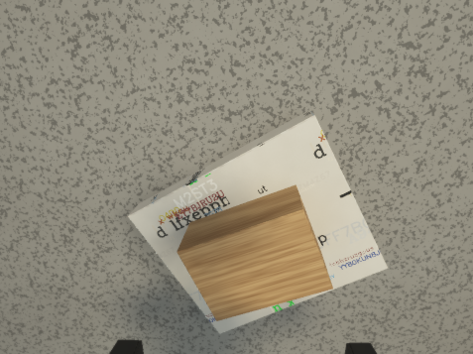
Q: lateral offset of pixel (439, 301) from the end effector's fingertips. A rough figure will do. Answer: 6 inches right
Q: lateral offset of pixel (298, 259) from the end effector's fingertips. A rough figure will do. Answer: 1 inch right
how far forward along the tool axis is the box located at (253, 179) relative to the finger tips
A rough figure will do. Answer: ~3 inches
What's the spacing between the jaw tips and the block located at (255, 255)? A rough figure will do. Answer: ~2 inches
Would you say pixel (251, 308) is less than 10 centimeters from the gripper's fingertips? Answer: yes
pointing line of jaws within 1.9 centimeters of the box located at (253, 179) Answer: no
